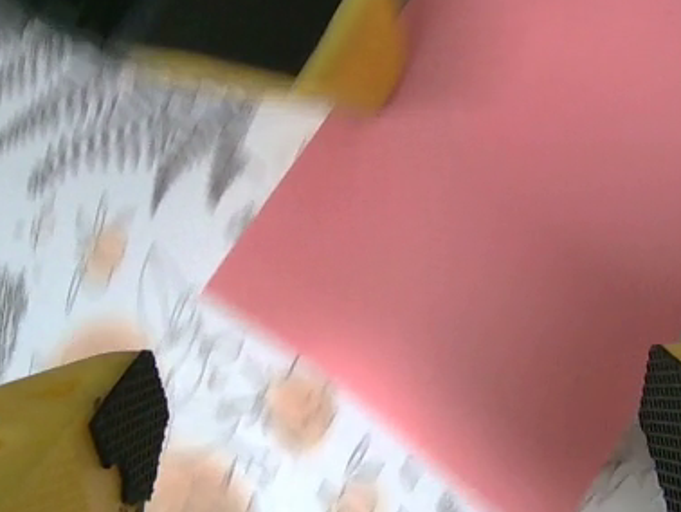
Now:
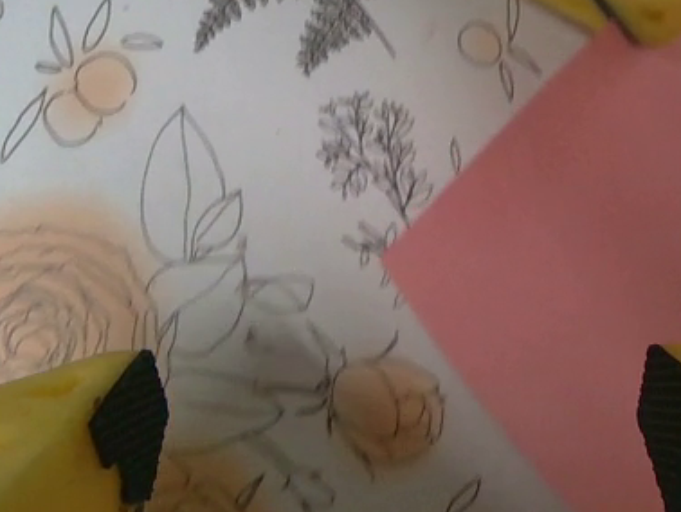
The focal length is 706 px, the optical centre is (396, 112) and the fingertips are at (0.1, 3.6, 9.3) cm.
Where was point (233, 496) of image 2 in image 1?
[218, 483]
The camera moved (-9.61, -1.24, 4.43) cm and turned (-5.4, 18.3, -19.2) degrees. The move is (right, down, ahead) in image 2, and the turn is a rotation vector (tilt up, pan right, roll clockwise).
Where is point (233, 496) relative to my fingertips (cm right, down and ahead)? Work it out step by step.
Same point in image 1: (218, 483)
Lens distortion: small
Without the rotation = (218, 483) rotated by (5.4, -18.3, 19.2) degrees = (-159, 330)
Shift in x = -159 - 233 = -392 px
Pixels from centre = -159 - 396 = -555 px
Depth = (focal length * move right - pixels from centre * move ahead) / shift = (706 * (-9.61) - (-555) * 4.43) / (-392) = (-6784.66 - (-2458.65)) / (-392) = -4326.01 / (-392) = 11.0 cm
Right of the camera = (x - centre x) * depth / focal length = (233 - 396) * 11.0 / 706 = -2.5 cm
Down from the camera = (y - centre y) * depth / focal length = (496 - 112) * 11.0 / 706 = 6.0 cm
From the fingertips = (right, down, depth) - fingertips = (-2.5, 6.0, 11.0) - (0.1, 3.6, 9.3) = (-2.6, 2.4, 1.7) cm
Between the fingers? no
